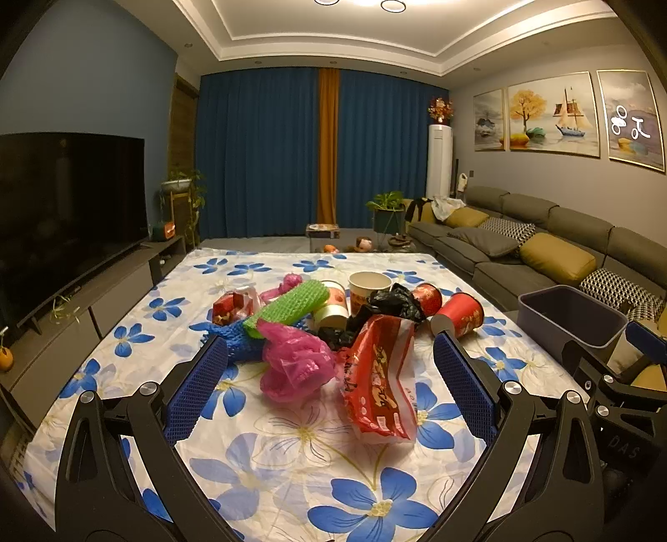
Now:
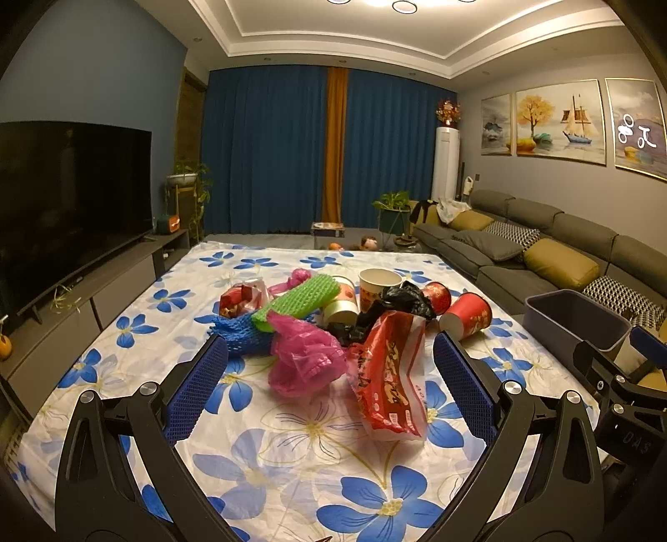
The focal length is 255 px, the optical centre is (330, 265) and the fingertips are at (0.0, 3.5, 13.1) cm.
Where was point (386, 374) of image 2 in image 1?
[373, 378]
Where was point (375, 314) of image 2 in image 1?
[363, 318]
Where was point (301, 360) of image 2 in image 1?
[290, 366]
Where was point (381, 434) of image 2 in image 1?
[369, 437]
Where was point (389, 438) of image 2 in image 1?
[377, 441]
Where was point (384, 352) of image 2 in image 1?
[372, 356]
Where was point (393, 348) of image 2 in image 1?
[381, 352]
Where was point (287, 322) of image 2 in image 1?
[276, 329]
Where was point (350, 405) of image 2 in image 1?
[340, 408]
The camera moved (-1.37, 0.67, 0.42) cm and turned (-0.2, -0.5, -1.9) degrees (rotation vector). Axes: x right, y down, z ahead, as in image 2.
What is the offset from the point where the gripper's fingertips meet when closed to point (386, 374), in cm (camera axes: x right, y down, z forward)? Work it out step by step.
Match in image 1: (373, 378)
Lens distortion: too large to triangulate
Depth by eye: about 24.2 cm
Right of the camera: about 5.7 cm
Down from the camera: about 11.2 cm
From the fingertips = (right, down, depth) - fingertips = (5.7, 11.2, 24.2) - (0.0, 3.5, 13.1) = (5.7, 7.7, 11.1) cm
Would the fingertips close on that exact spot? no
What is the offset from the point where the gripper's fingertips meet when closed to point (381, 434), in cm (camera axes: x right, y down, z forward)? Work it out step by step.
Match in image 1: (369, 437)
Lens distortion: too large to triangulate
Depth by eye: about 19.2 cm
Right of the camera: about 4.6 cm
Down from the camera: about 15.4 cm
From the fingertips = (right, down, depth) - fingertips = (4.6, 15.4, 19.2) - (0.0, 3.5, 13.1) = (4.6, 11.9, 6.1) cm
Would the fingertips close on that exact spot? no
